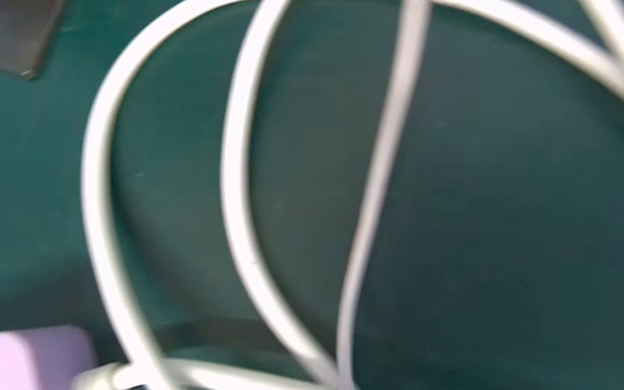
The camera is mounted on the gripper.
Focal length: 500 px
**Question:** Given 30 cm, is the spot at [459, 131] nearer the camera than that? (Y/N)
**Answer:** Y

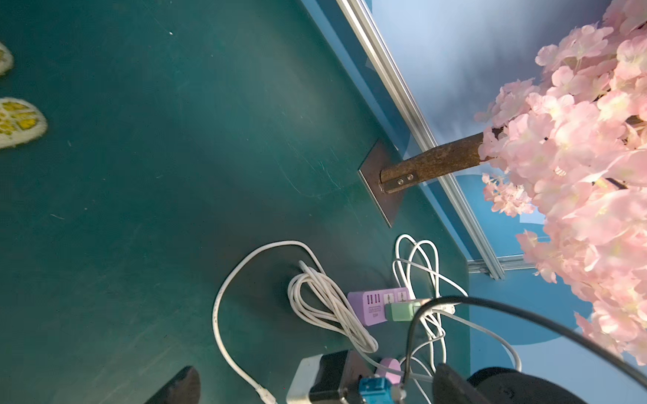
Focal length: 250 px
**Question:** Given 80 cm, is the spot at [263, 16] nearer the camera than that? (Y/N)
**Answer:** Y

